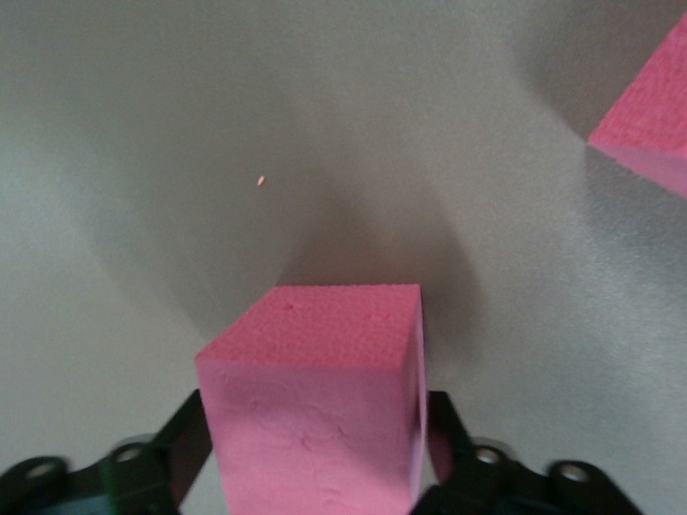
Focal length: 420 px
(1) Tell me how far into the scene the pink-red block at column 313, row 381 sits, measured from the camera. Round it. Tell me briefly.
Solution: Roughly 4 inches from the viewpoint.
